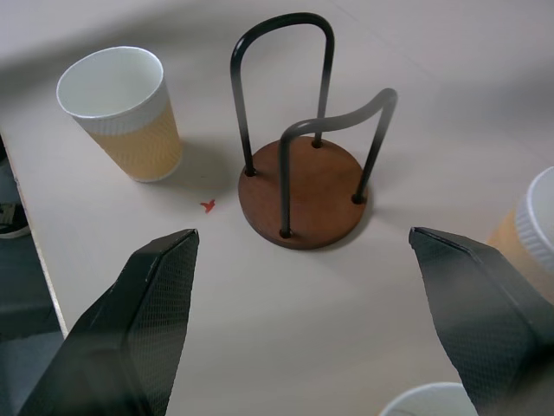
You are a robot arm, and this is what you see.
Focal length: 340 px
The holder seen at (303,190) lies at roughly 27.6 centimetres from the camera.
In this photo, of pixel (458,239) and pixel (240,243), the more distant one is pixel (240,243).
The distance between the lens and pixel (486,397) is 6.8 centimetres.
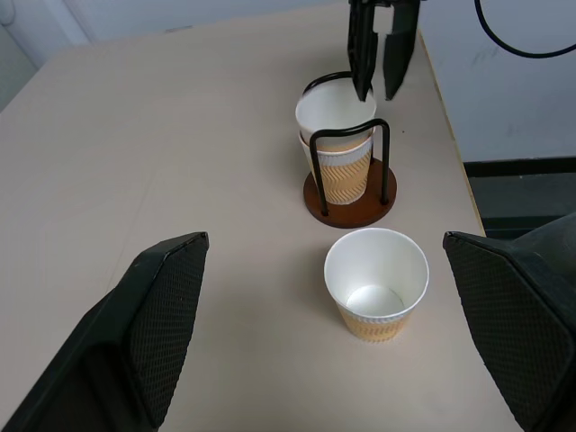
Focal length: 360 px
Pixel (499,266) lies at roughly 7.6 centimetres from the camera.
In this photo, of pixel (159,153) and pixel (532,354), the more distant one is pixel (159,153).
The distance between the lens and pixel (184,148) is 49.1 centimetres.
